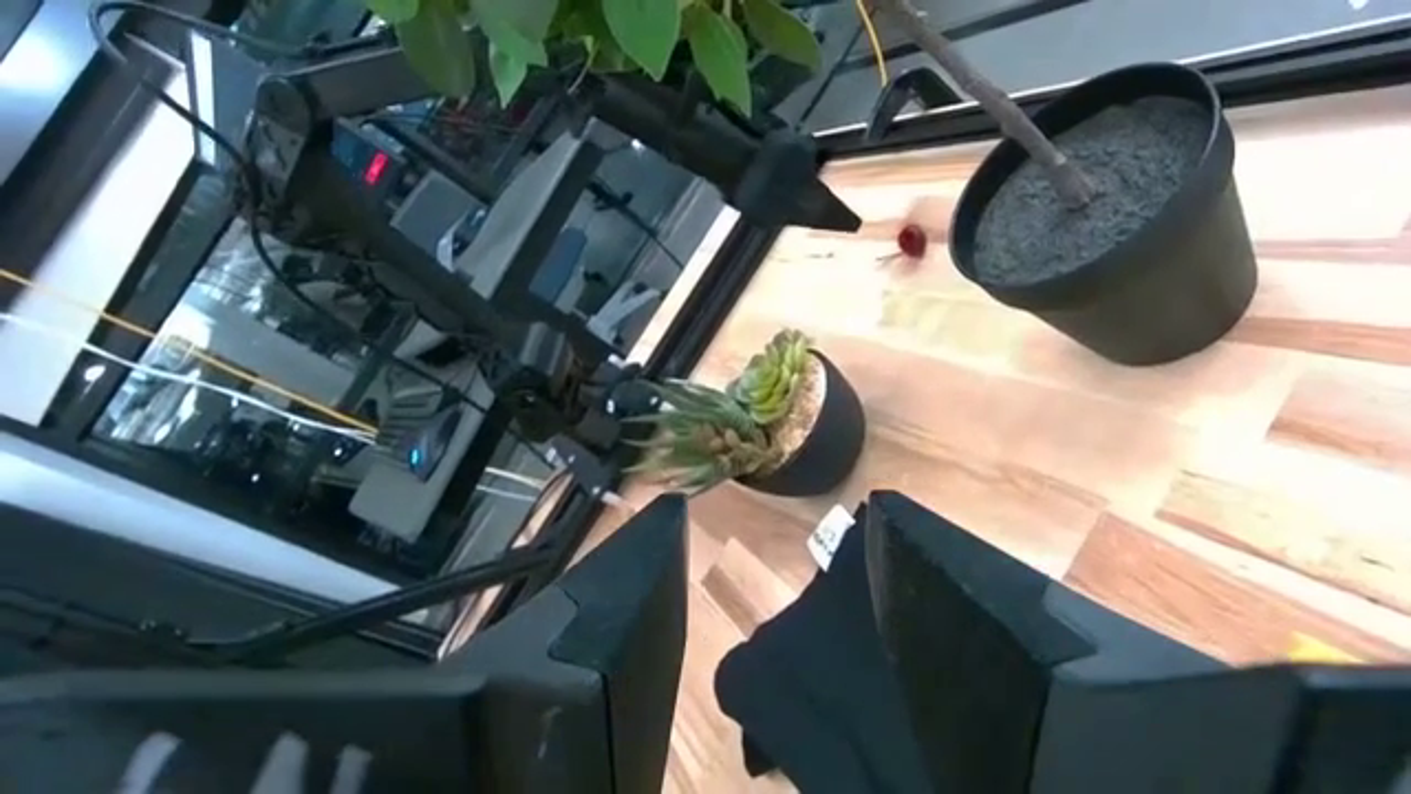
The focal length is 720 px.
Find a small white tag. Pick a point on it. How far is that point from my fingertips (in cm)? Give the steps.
Where the fingertips would meet: pixel (788, 519), depth ≈ 10.9 cm
Small white tag: pixel (825, 539), depth ≈ 45.8 cm
Ahead = object depth - fingertip depth = 45.8 - 10.9 = 34.9 cm
Right of the fingertips ≈ 5.7 cm
Down from the fingertips ≈ 7.2 cm
Total distance = √(ahead² + right² + down²) = √(34.9² + 5.7² + 7.2²) = 36.1 cm
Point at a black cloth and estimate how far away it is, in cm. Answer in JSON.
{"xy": [805, 684], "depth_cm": 38.7}
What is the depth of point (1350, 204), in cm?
31.6
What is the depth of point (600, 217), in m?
3.524
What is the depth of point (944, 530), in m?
0.088
